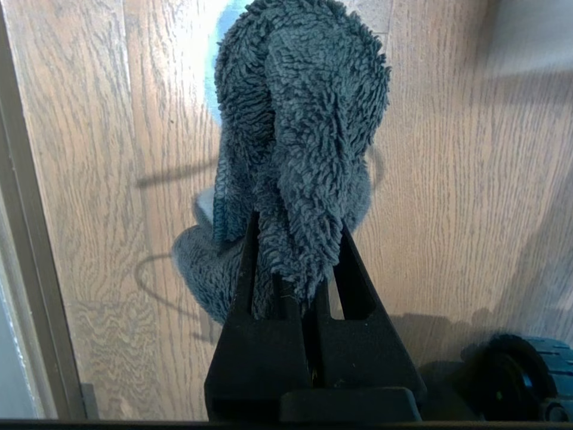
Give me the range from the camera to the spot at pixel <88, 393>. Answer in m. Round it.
0.54 meters
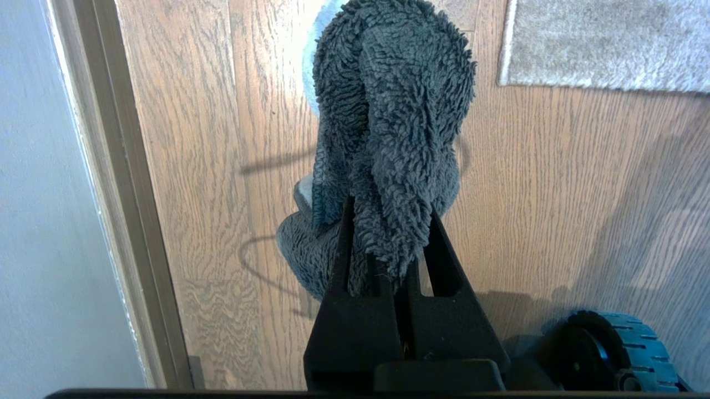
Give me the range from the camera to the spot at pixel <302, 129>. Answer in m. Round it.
0.41 meters
